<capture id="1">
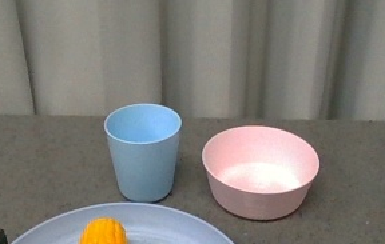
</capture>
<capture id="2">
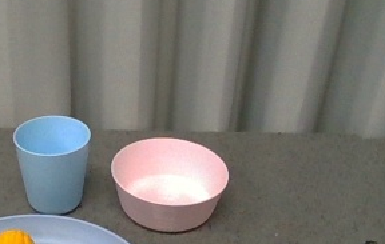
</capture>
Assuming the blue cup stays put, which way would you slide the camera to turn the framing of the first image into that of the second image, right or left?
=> right
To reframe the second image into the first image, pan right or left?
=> left
